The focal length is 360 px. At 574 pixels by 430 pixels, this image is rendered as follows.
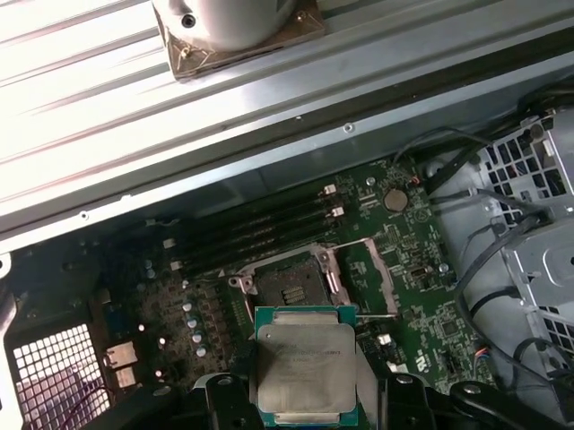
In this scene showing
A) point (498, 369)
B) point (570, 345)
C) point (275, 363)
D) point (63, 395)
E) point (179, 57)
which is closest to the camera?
point (275, 363)

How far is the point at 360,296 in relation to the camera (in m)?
0.315

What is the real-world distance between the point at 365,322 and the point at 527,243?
14.1cm

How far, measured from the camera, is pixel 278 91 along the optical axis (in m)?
0.355

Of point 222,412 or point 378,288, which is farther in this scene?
point 378,288

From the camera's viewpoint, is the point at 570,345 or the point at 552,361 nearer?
the point at 570,345

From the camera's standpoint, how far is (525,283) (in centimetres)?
23.6

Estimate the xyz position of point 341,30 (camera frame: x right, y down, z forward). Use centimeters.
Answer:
(5.7, -19.1, 35.8)

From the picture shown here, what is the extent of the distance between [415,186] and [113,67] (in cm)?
32.5

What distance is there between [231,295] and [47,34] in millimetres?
333

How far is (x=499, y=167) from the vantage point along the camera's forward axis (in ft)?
1.010

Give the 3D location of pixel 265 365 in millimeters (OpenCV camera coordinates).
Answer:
(-8, 65, 156)

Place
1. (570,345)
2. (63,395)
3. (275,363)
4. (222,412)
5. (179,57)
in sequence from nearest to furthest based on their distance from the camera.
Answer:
(222,412) → (275,363) → (63,395) → (570,345) → (179,57)

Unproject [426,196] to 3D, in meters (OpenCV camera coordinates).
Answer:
(0.128, -0.020, 0.321)

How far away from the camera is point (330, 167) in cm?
30.0

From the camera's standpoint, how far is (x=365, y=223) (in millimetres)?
320

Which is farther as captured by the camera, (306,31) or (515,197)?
(306,31)

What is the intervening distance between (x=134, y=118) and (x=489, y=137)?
1.105ft

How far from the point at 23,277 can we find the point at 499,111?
1.202ft

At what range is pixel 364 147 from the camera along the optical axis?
264mm

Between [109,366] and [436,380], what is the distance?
27.7cm

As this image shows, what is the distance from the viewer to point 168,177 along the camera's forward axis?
0.176 metres

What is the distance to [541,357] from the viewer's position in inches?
12.73
